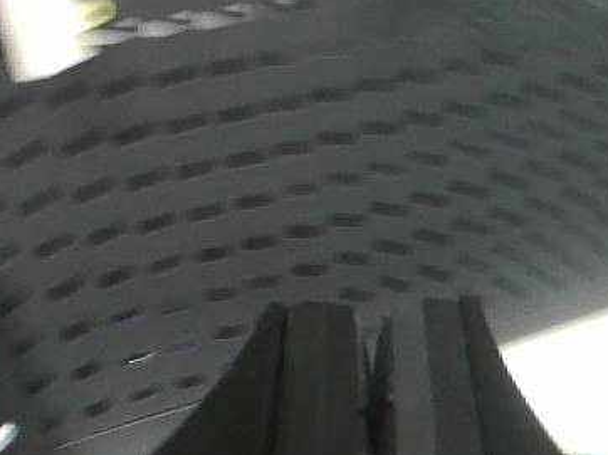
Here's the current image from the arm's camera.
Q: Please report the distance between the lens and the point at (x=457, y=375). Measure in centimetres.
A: It's roughly 9.3 centimetres from the lens.
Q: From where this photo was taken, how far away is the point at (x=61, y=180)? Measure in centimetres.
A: That's 26.4 centimetres.
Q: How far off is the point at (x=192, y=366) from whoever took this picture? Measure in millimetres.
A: Its depth is about 304 millimetres.
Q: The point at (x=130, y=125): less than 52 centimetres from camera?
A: yes
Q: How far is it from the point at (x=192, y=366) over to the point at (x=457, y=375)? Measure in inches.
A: About 8.7 inches apart.
